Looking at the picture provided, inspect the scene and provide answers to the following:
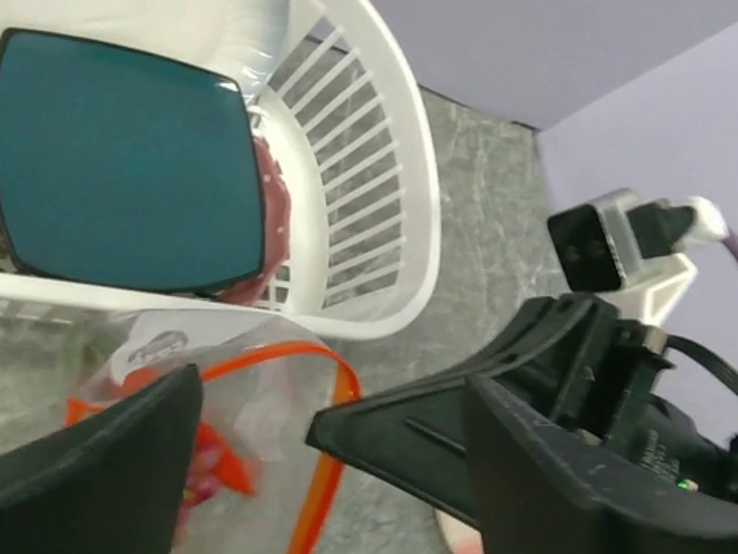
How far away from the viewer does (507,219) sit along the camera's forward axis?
819 millimetres

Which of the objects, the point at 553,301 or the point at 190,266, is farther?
the point at 190,266

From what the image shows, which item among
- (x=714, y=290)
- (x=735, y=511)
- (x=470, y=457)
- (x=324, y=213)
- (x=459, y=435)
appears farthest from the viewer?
(x=714, y=290)

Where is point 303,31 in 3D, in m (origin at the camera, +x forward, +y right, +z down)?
(0.534, -0.057, -0.212)

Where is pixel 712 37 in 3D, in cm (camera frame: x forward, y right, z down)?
(74.8, 41.3, -28.7)

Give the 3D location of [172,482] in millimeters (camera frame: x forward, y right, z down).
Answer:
(126, -42, 44)

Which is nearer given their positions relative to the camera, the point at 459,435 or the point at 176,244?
the point at 459,435

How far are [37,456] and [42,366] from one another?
0.39 m

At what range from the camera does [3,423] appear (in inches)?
15.72

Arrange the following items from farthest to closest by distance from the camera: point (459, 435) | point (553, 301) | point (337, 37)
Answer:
point (337, 37)
point (553, 301)
point (459, 435)

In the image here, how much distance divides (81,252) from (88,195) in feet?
0.13

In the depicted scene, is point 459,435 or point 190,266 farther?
point 190,266

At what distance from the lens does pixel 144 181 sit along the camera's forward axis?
0.42m

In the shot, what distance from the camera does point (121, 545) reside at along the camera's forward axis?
98 mm

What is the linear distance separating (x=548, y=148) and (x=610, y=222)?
71.0 centimetres

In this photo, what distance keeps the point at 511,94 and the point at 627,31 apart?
0.16m

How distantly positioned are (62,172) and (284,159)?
0.24 m

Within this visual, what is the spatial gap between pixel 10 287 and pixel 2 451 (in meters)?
0.18

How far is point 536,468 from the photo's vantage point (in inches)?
3.55

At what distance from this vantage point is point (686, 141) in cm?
76.7

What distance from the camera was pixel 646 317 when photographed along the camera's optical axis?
0.803 ft

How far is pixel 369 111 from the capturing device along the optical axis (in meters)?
0.54

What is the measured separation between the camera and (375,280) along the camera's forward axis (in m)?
0.53
